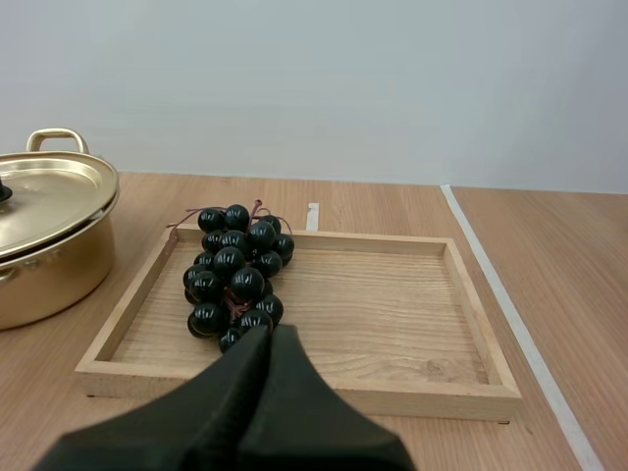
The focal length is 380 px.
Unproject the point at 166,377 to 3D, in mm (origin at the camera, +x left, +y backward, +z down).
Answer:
(88, -222, 81)

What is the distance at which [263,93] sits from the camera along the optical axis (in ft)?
1.387

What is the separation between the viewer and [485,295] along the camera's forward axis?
32.1 centimetres

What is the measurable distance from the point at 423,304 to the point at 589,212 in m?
0.287

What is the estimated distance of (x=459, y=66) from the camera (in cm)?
39.9

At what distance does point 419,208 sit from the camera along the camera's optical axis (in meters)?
0.435

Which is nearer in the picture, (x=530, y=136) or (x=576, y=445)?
(x=576, y=445)

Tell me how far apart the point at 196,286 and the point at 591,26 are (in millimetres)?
445

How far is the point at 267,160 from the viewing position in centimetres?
47.1

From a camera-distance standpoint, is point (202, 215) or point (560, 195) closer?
point (202, 215)

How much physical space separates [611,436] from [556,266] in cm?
16.8

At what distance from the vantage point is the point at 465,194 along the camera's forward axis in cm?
46.7

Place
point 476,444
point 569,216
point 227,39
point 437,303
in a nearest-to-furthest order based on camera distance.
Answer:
1. point 476,444
2. point 437,303
3. point 227,39
4. point 569,216

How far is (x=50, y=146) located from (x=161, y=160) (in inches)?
5.40

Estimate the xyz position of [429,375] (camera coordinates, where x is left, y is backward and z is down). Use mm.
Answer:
(-73, -246, 88)

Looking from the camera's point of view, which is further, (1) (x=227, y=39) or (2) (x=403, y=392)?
(1) (x=227, y=39)

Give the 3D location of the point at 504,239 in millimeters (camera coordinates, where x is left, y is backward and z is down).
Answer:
(-194, -390, 1)

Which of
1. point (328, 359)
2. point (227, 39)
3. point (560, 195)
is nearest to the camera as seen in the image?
point (328, 359)

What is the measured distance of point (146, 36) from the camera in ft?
1.285

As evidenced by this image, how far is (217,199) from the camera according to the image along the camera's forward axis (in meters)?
0.436

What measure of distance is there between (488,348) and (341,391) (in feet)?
0.338

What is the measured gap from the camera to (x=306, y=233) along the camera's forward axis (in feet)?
1.139

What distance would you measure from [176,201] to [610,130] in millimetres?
507
